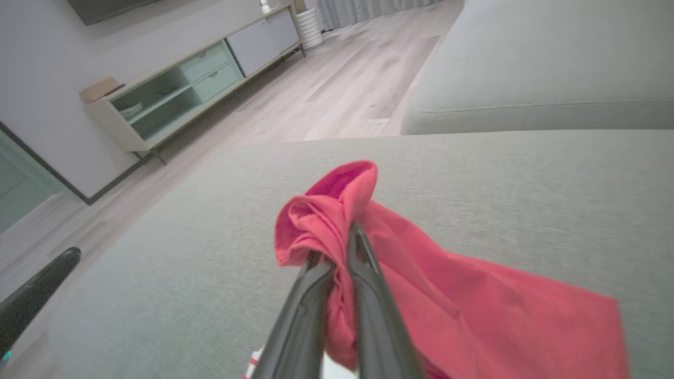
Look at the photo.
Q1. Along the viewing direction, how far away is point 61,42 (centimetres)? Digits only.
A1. 146.7

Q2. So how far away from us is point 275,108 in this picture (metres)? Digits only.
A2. 1.883

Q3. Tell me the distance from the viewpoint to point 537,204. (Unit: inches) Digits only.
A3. 8.8

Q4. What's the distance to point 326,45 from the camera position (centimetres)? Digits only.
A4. 290.1

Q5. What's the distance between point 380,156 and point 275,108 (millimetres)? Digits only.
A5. 1736

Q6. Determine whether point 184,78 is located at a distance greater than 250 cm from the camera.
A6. no

